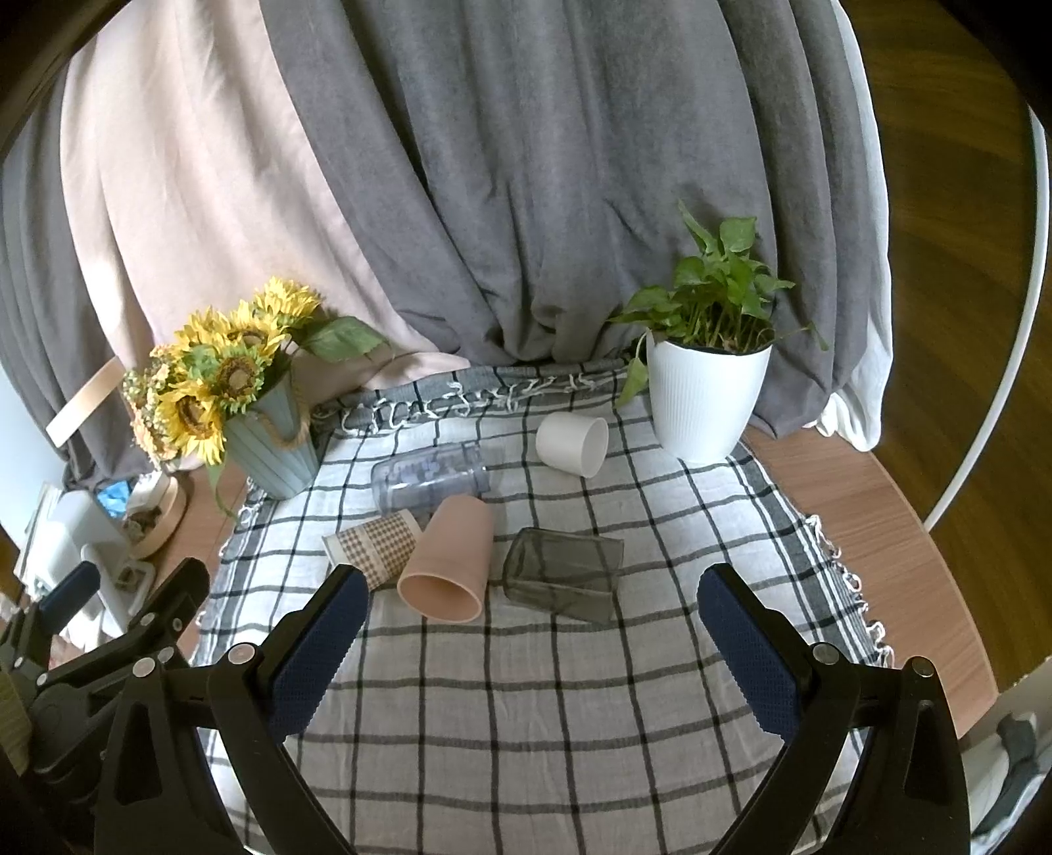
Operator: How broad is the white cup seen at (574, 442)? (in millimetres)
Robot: 84 millimetres
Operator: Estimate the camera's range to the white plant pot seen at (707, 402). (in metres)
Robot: 0.384 metres
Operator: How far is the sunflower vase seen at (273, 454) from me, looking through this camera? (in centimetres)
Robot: 43.7 centimetres
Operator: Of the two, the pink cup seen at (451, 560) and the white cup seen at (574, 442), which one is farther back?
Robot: The white cup
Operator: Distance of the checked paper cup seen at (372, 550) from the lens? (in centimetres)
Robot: 34.7 centimetres
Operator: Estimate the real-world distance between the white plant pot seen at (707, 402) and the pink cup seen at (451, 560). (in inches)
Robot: 11.4 inches
